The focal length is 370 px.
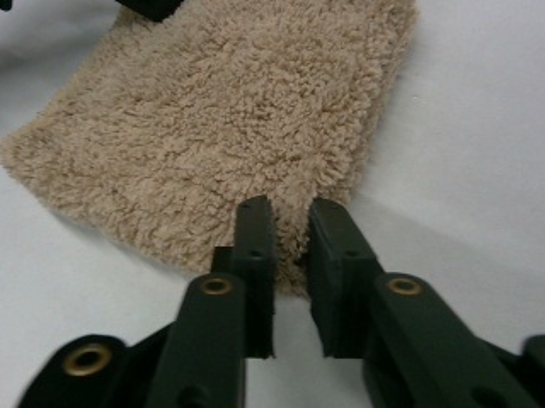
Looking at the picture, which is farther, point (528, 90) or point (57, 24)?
point (57, 24)

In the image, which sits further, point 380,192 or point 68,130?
point 68,130

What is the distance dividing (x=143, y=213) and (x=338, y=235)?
0.064 metres

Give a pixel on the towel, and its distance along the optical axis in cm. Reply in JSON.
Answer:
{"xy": [237, 128], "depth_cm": 12.1}

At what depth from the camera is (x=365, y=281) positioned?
7.2 centimetres

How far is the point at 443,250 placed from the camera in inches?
4.14

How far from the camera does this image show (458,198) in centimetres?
11.0

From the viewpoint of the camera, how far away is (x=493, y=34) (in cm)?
13.1

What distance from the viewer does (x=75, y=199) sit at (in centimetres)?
12.8

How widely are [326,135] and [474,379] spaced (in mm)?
70

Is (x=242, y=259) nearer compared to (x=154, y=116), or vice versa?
(x=242, y=259)

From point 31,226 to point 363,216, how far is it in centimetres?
13.2

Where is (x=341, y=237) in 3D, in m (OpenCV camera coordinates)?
(0.014, 0.007, 0.078)

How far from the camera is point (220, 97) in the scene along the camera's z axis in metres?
0.132

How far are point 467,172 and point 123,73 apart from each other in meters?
0.142

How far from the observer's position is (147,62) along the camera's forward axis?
0.523 feet

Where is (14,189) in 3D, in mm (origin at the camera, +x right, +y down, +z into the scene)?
(-116, -6, 160)

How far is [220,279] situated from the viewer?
0.226 feet
